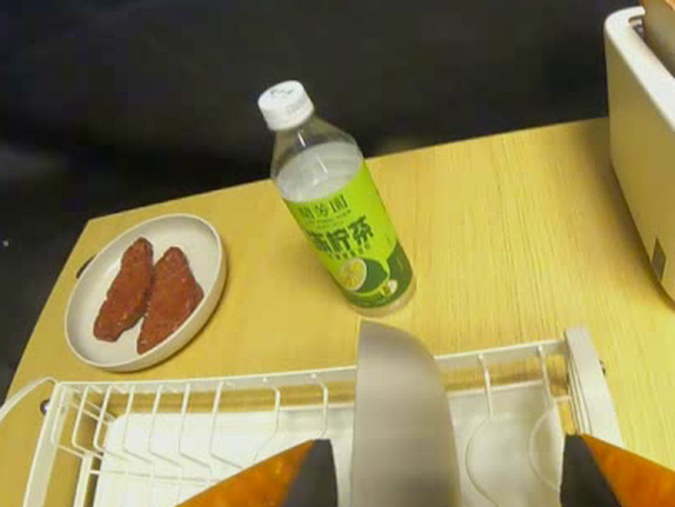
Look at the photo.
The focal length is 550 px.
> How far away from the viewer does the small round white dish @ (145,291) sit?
Approximately 0.515 m
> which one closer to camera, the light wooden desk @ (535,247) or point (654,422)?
Point (654,422)
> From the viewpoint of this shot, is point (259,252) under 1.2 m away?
Yes
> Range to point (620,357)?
Approximately 0.321 m
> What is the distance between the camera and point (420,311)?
Approximately 0.416 m
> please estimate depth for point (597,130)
Approximately 0.484 m
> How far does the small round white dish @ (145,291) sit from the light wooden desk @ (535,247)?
Approximately 0.365 m
